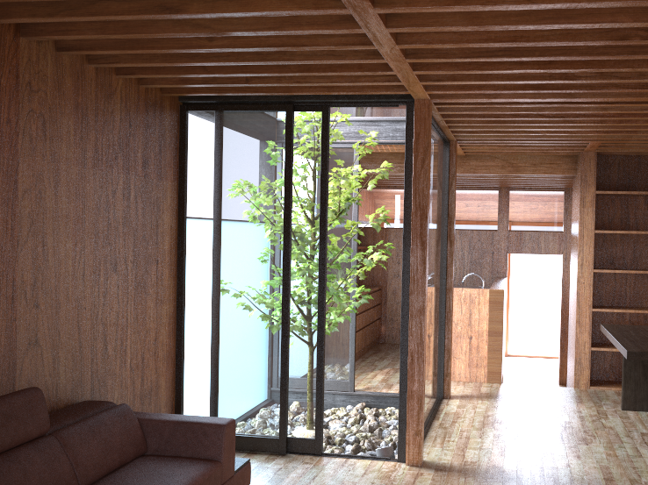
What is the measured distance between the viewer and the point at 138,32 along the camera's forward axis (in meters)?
3.46

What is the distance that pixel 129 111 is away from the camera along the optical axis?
457 cm

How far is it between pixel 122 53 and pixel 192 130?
115 cm

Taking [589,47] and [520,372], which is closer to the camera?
[589,47]

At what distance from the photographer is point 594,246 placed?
769 cm

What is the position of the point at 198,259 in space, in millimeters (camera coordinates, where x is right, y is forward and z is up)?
(-821, 5211, -111)

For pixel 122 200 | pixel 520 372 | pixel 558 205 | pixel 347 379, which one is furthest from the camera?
pixel 520 372

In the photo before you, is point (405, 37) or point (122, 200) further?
point (122, 200)

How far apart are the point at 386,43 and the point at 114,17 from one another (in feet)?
3.73

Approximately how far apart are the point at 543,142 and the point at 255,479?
3.90 meters

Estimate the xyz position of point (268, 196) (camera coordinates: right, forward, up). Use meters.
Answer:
(-0.36, 5.09, 0.30)

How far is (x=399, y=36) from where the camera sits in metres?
3.47

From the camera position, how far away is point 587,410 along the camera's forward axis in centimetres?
644

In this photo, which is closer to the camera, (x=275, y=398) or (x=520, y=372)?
(x=275, y=398)

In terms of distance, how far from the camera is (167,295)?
16.7 ft

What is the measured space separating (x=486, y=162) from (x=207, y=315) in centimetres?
394

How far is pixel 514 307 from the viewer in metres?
12.1

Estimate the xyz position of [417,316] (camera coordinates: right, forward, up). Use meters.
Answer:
(0.58, 4.83, -0.46)

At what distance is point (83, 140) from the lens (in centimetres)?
412

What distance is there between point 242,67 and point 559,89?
1.78 m

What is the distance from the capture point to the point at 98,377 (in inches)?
169

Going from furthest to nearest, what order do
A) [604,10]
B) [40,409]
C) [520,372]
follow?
[520,372], [40,409], [604,10]

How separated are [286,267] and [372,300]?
187 inches
